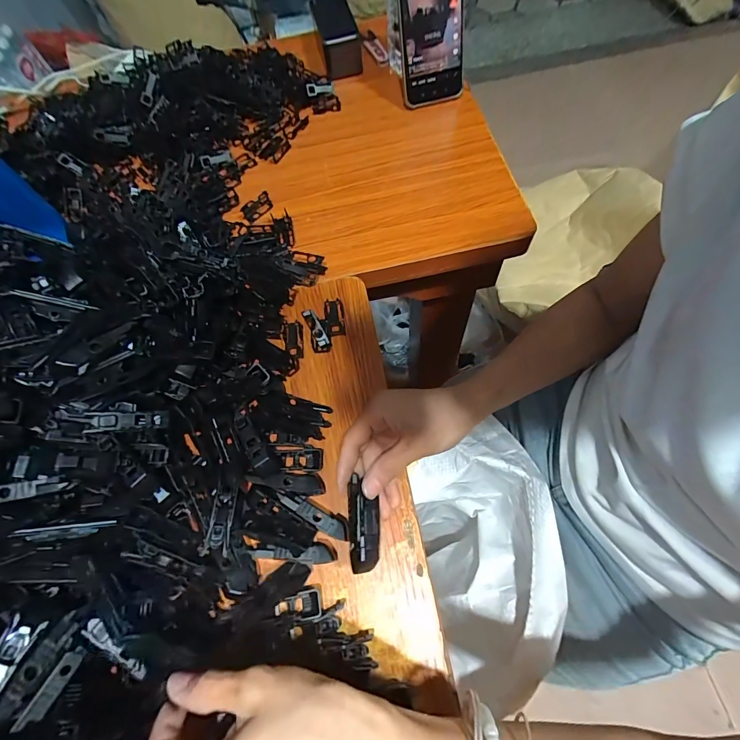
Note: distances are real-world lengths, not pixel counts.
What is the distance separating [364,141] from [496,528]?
50.9 cm

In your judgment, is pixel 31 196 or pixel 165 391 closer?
pixel 165 391

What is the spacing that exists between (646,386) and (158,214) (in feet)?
1.567

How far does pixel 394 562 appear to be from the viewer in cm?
30.1

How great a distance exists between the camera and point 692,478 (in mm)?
220

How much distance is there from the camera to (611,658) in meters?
0.353

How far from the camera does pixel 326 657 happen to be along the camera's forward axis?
27.9cm

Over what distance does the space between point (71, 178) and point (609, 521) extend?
0.714m

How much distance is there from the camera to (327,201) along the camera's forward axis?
459 mm

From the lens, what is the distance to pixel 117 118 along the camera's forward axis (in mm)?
506

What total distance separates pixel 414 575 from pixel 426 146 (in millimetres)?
479

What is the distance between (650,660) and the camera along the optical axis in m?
0.346

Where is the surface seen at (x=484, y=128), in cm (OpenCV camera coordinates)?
(14.5, -30.6, 48.3)

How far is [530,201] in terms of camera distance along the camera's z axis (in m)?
0.924

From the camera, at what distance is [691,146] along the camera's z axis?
9.91 inches

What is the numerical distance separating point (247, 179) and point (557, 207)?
0.758 meters

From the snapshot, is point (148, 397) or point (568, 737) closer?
point (568, 737)

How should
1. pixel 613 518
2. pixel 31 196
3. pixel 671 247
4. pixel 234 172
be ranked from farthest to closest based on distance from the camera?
pixel 234 172 → pixel 31 196 → pixel 613 518 → pixel 671 247

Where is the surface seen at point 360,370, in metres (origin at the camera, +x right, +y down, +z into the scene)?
(-0.009, 0.001, 0.367)

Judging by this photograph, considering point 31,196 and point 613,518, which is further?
point 31,196

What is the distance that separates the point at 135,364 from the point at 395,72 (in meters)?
0.540

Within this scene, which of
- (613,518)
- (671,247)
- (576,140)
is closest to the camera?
(671,247)

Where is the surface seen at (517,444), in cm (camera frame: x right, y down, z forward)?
(15.7, 7.9, 40.5)
